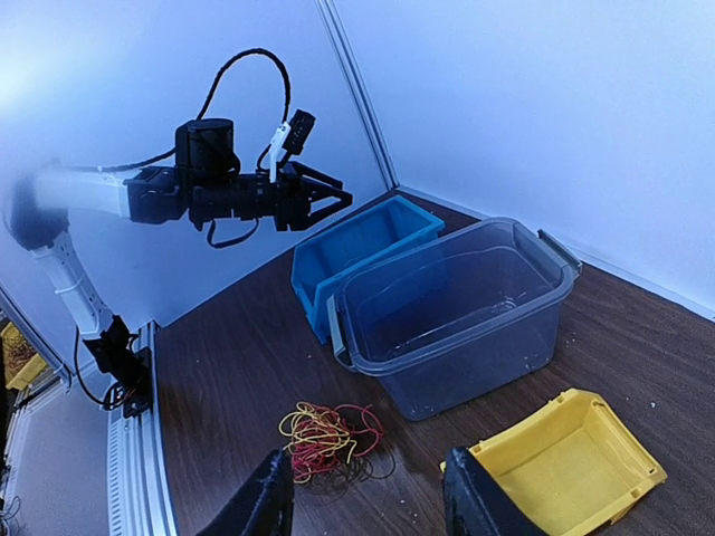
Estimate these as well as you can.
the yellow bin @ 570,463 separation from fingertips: 32.9 cm
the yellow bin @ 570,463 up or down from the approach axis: down
